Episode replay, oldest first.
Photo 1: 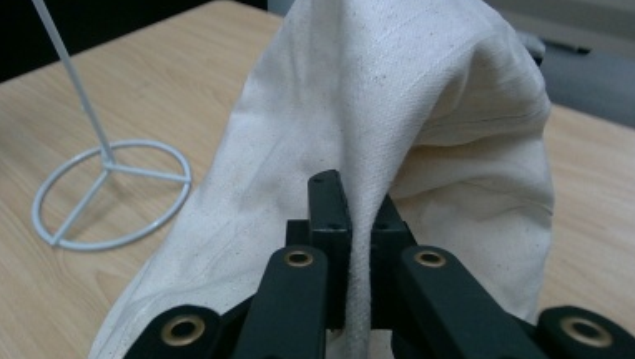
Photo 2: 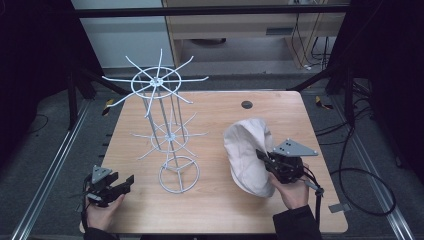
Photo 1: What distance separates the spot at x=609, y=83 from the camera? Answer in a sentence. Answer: The z-distance from the camera to the spot at x=609, y=83 is 1.390 m.
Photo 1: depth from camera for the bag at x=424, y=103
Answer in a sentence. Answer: The distance between the lens and the bag at x=424, y=103 is 0.089 m.
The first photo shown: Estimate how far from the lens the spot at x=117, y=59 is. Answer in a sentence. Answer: The range from the camera to the spot at x=117, y=59 is 0.509 m.
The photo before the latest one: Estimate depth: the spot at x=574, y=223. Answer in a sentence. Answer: The spot at x=574, y=223 is at a depth of 0.319 m.
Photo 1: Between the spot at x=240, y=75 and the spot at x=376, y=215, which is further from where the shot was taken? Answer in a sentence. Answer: Between the spot at x=376, y=215 and the spot at x=240, y=75, the more distant from the lens is the spot at x=240, y=75.
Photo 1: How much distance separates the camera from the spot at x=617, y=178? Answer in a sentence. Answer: The distance between the lens and the spot at x=617, y=178 is 0.360 m.
